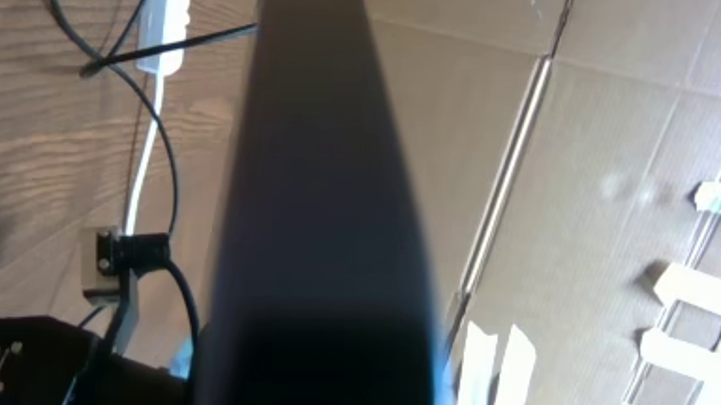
Input: Judging from the image, how far is point (682, 385) from point (346, 317) (millimeters)?
Output: 1180 millimeters
Input: Judging from the image, how far is point (586, 158) from point (522, 156) (millimeters)?
Output: 93 millimeters
Input: Judging from the image, how far is point (614, 377) from point (434, 23) (millimeters)?
Output: 651 millimeters
Input: How far away from the viewer does point (434, 23) sit (millimeters)?
Output: 952 millimeters
Input: Give me the range from the camera to point (682, 385). (in millimeters)
Output: 1063 millimeters
Input: In this image, which is closer: point (532, 23) or point (346, 317)?
Output: Point (346, 317)
